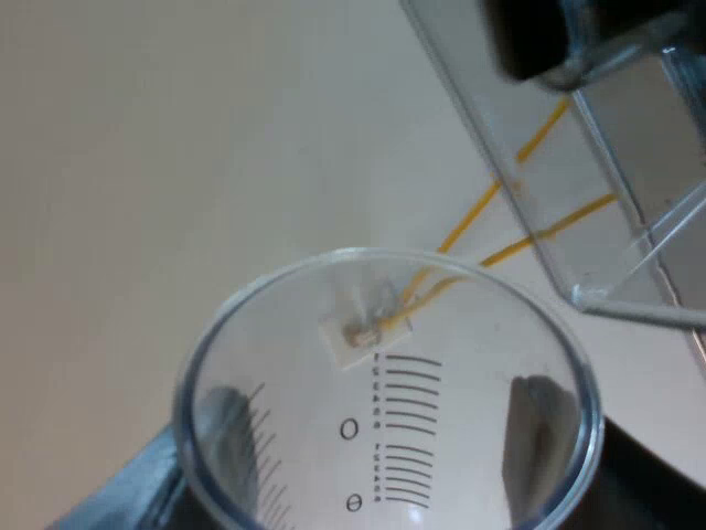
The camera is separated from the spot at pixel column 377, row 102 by 32.8 inches.
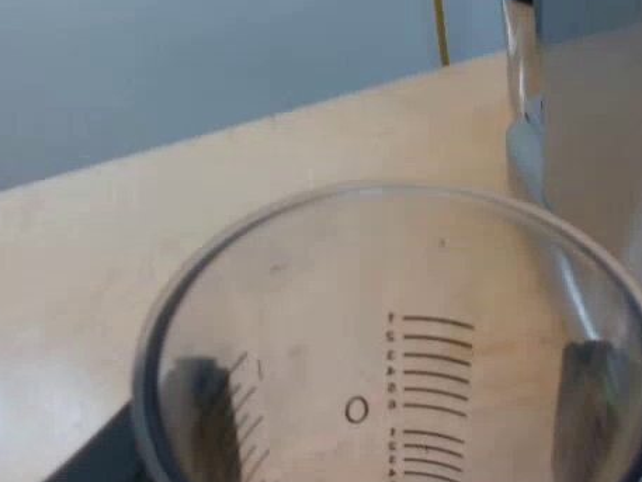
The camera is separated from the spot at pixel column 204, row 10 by 39.6 inches.
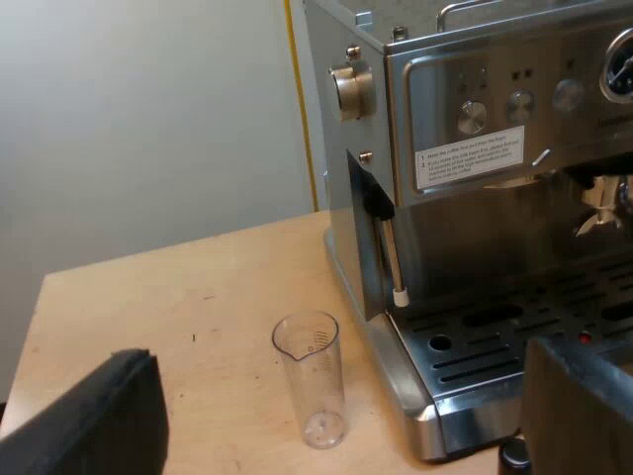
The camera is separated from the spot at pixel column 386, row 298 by 21.3 inches.
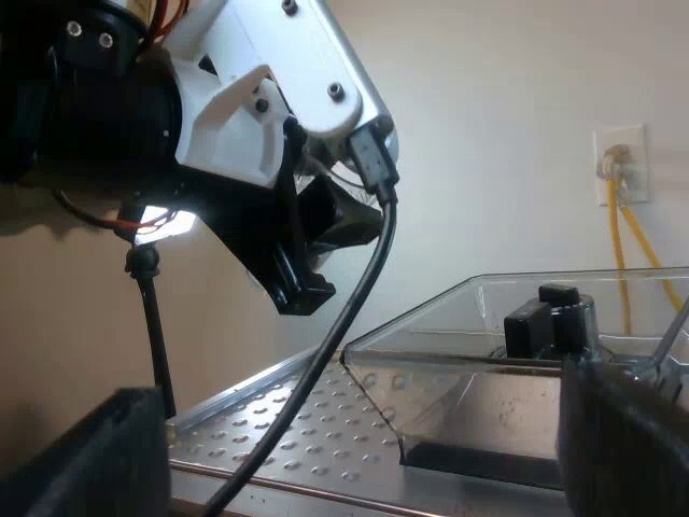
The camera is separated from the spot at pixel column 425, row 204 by 46.4 inches.
